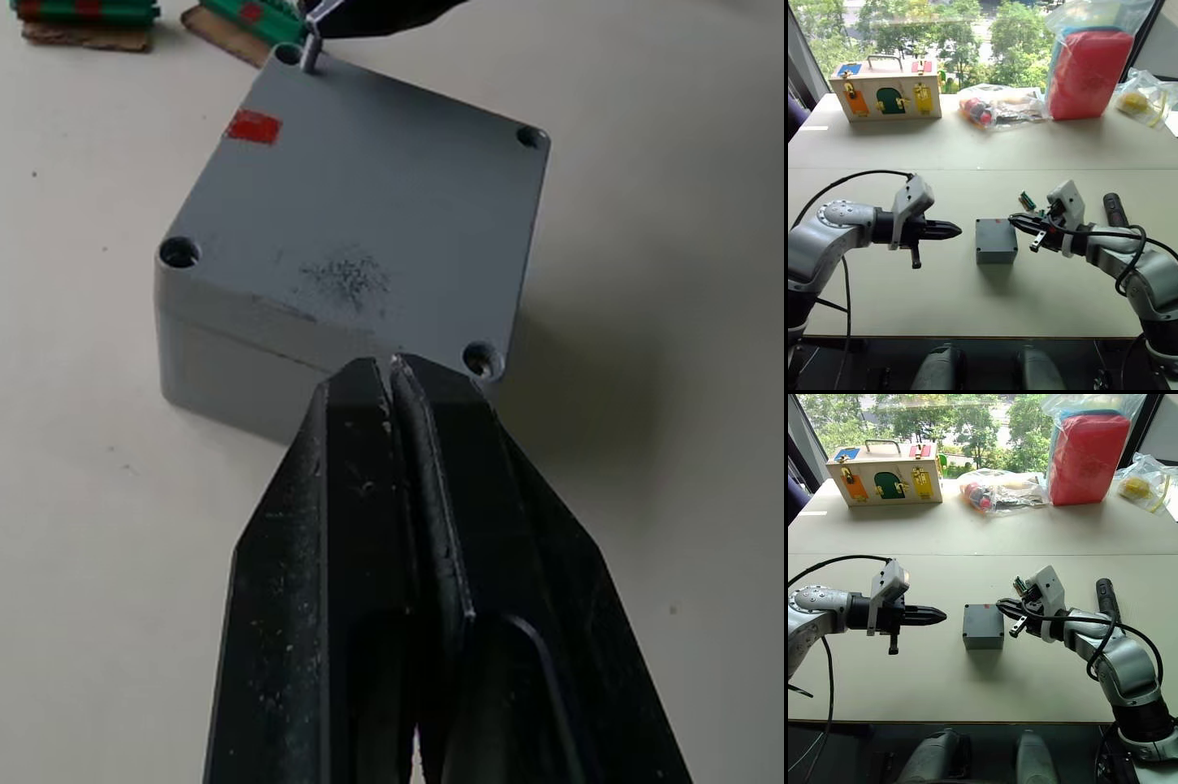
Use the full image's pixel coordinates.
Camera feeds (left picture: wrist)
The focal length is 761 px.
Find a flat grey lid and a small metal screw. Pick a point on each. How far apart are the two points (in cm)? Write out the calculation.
Flat grey lid: at (353, 206), depth ≈ 16.5 cm
Small metal screw: at (308, 49), depth ≈ 18.1 cm
Offset in the image plane ≈ 4.1 cm
Depth offset = 18.1 − 16.5 = 1.6 cm
Total distance = √(offset in the image plane² + depth offset²) = √(4.1² + 1.6²) = 4.4 cm
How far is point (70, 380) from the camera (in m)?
0.195
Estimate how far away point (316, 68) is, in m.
0.185
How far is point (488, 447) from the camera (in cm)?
7.1
